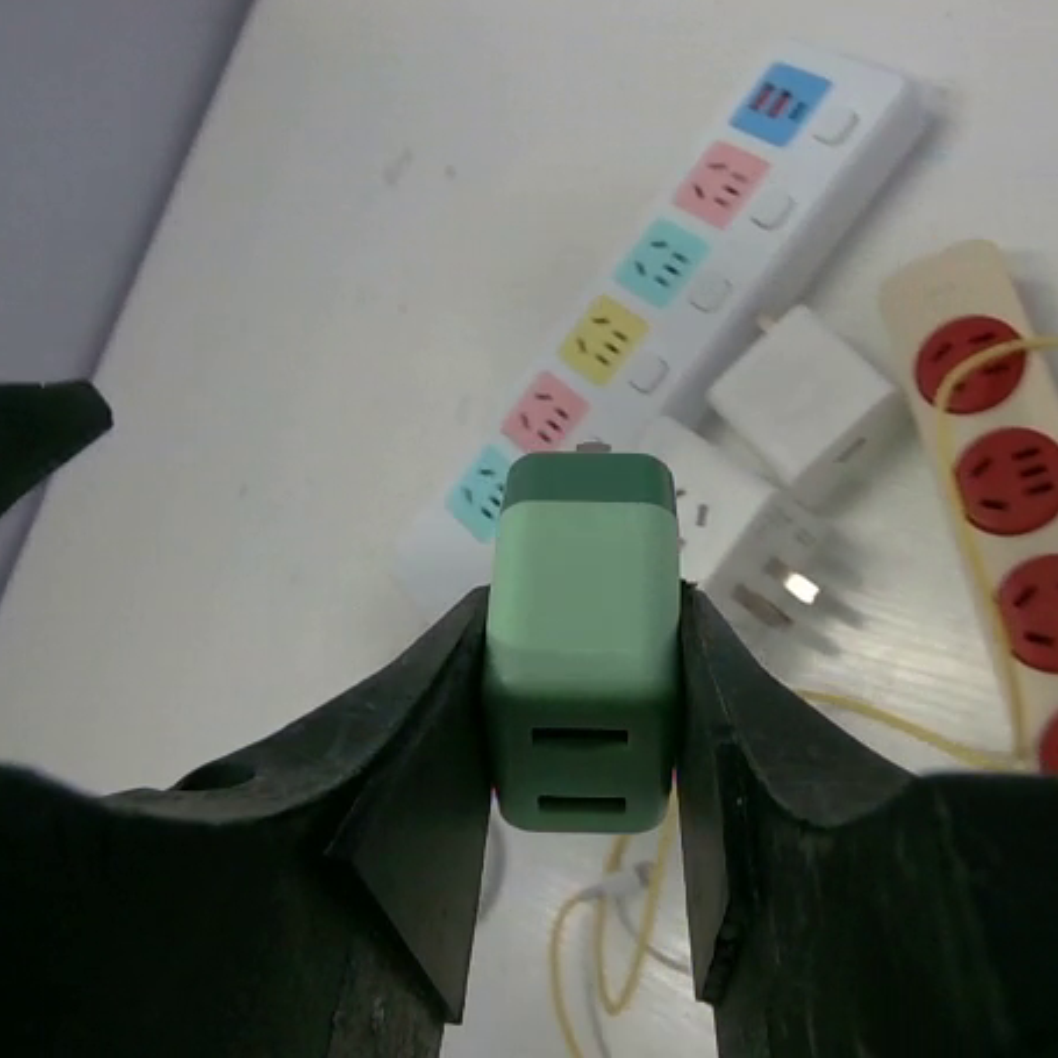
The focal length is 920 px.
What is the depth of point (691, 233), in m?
0.39
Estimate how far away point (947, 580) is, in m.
0.33
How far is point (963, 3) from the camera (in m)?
0.39
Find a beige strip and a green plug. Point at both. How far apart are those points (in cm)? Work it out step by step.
Beige strip: pixel (1021, 526), depth ≈ 28.8 cm
Green plug: pixel (584, 642), depth ≈ 11.6 cm
Difference across the image ≈ 13.1 cm
Depth difference = 28.8 - 11.6 = 17.2 cm
Total distance = sqrt(difference across the image^2 + depth difference^2) = sqrt(13.1^2 + 17.2^2) = 21.6 cm
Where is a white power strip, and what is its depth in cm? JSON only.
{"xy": [661, 291], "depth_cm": 39.0}
